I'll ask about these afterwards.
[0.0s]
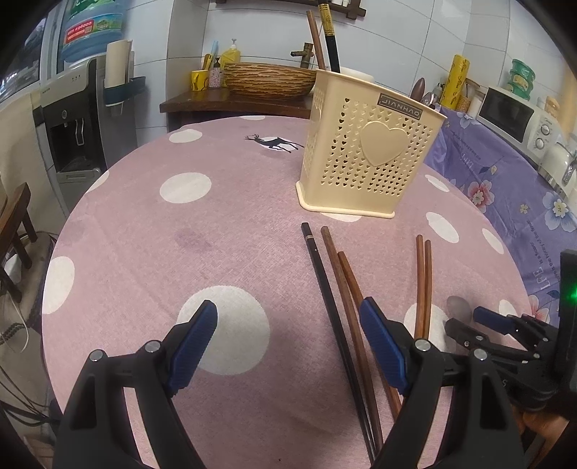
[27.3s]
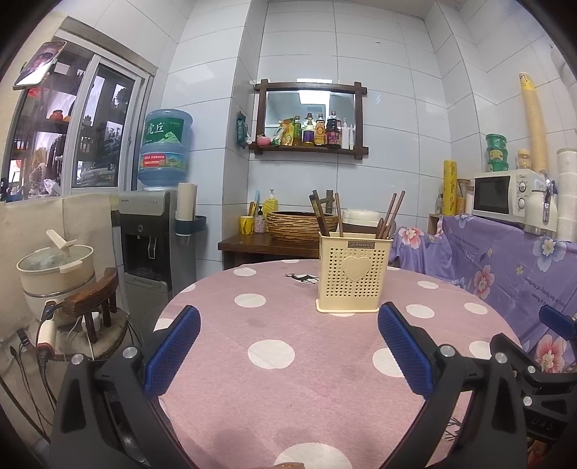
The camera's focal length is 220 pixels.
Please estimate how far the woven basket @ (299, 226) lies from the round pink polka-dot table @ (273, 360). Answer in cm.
78.9 centimeters.
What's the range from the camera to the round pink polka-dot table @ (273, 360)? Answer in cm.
27.8 centimeters.
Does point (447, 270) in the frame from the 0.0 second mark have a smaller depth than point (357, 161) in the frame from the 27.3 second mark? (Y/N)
Y.
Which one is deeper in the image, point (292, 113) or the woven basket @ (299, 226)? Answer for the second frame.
Point (292, 113).
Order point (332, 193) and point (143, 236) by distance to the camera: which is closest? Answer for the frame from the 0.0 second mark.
Point (143, 236).
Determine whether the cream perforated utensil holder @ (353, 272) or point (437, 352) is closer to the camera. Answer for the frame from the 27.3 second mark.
Point (437, 352).
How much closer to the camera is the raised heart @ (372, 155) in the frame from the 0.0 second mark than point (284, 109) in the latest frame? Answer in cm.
113.1 centimeters.
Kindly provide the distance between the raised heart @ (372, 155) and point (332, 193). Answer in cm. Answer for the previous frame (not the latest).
6.2 centimeters.
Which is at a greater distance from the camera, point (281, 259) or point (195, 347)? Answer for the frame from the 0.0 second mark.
Point (281, 259).
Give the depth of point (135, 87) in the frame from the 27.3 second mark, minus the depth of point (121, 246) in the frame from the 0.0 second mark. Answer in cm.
59.1 centimeters.
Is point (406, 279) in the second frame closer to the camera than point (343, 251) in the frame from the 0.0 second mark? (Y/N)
N.
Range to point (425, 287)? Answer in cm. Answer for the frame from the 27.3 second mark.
54.0 centimeters.
